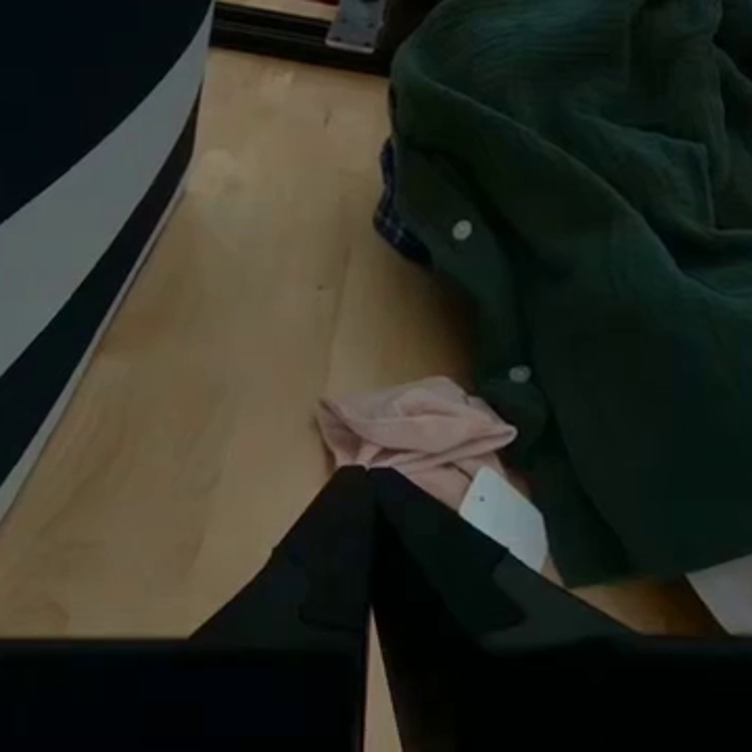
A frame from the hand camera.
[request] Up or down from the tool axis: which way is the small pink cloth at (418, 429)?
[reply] Down
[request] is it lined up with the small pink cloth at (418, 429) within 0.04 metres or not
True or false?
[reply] False
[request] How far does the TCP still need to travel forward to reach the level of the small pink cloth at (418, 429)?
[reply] 0.201 metres
